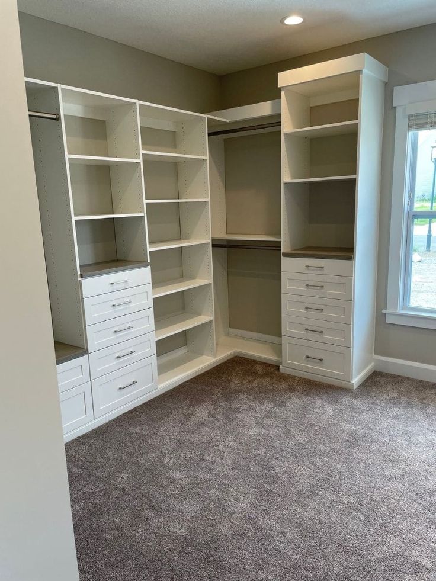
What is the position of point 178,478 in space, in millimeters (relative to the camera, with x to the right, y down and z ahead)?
(-215, 1014, 2342)

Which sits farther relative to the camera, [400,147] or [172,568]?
[400,147]

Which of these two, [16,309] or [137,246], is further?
[137,246]

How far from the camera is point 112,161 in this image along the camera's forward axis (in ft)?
9.60

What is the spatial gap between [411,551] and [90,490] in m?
1.54

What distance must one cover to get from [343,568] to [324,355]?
6.09 ft

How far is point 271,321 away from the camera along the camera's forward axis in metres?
4.30

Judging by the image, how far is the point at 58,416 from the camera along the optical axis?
1.17 meters

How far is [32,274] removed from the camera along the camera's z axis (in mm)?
1072

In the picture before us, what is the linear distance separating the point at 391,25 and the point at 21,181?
3109 millimetres

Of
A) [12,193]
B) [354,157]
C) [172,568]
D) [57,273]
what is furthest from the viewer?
[354,157]

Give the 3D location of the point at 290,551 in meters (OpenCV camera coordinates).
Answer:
(0.30, 1.10, 1.82)

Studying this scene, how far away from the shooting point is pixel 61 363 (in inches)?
104

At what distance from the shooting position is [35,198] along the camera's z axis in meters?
1.06

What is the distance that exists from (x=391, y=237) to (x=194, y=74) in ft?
7.46

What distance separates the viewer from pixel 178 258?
3951mm

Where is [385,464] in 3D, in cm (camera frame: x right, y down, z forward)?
(92, 96, 240)

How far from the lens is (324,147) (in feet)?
11.9

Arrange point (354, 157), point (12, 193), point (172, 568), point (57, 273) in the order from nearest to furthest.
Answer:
point (12, 193) < point (172, 568) < point (57, 273) < point (354, 157)

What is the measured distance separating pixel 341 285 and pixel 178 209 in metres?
1.59

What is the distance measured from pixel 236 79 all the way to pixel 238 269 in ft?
5.93

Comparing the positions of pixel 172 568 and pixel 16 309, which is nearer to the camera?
pixel 16 309

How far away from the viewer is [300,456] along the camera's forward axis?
8.21 ft
